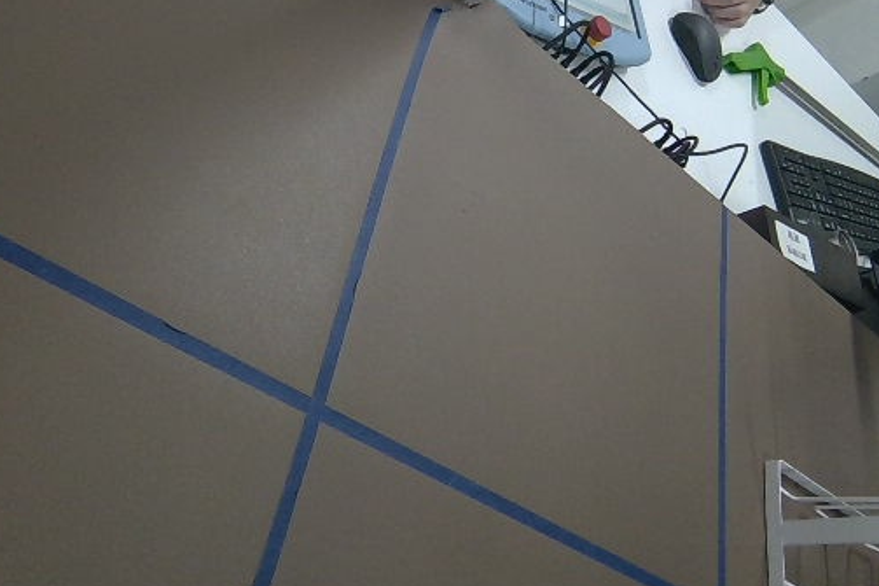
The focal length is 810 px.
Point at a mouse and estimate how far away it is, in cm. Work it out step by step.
Pixel: (696, 35)
Opposite edges: (684, 12), (717, 78)
Apparent span = sqrt((717 - 684)**2 + (78 - 12)**2) = 74 px
Real span ~ 10.4 cm
Depth = focal length * real span / apparent span = 810 * 10.4 / 74 = 113.8 cm
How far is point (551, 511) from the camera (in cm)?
54.9
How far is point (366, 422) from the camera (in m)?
0.48
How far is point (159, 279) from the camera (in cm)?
43.3
